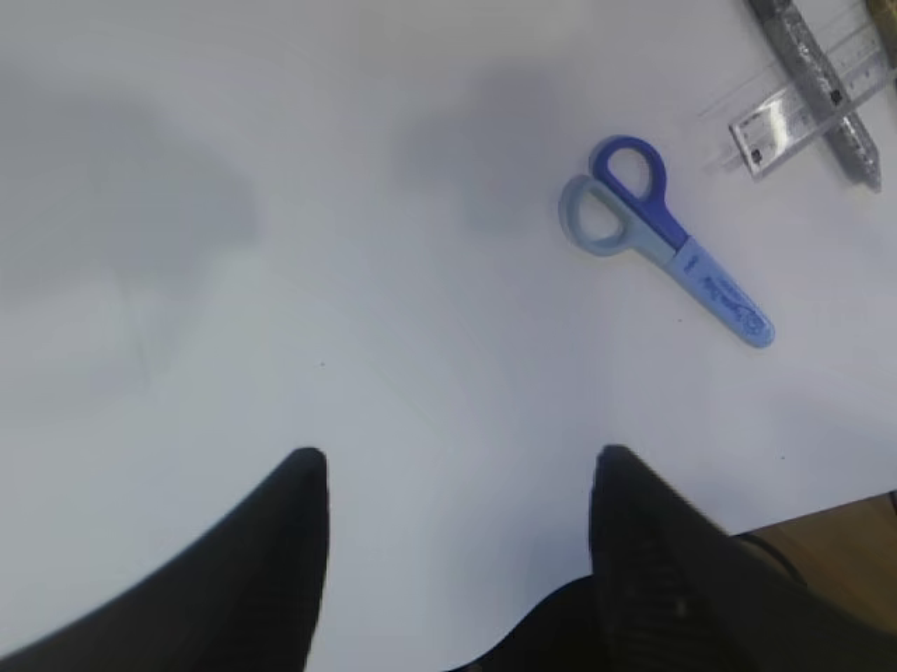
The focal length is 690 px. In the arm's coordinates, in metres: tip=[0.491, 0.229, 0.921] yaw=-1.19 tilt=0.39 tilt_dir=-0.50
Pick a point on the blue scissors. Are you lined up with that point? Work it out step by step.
Blue scissors: pixel (666, 238)
Going straight down, the gripper lands at: (342, 357)
Offset right in the picture ≈ 0.130 m
Offset up in the picture ≈ 0.043 m
Picture right, in the arm's axes = (cos(yaw), sin(yaw)) = (cos(-1.19), sin(-1.19)) = (0.372, -0.928)
Picture up, in the arm's axes = (-sin(yaw), cos(yaw)) = (0.928, 0.372)
Move = offset right × picture right + offset up × picture up = 0.130 × (0.372, -0.928) + 0.043 × (0.928, 0.372) = (0.088, -0.105) m
Goal = tip + move = (0.491, 0.229) + (0.088, -0.105) = (0.579, 0.124) m
Length of the move = √(0.088² + (-0.105)²) = 0.137 m
Lined up (within 0.02 m)? 0.137 ≥ 0.02, so no
